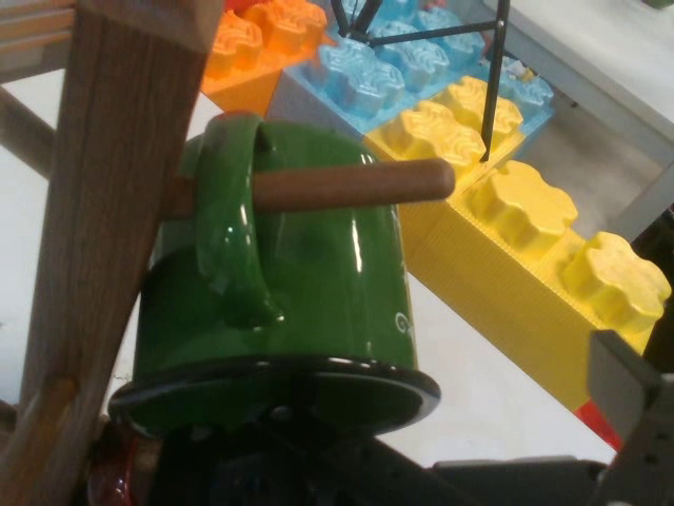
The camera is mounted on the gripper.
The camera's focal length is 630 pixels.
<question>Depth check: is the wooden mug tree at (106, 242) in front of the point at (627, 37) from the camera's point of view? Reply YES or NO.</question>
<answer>YES.</answer>
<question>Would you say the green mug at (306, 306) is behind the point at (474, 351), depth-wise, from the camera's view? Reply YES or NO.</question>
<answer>NO.</answer>
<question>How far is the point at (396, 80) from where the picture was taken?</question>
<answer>89.6 centimetres.</answer>
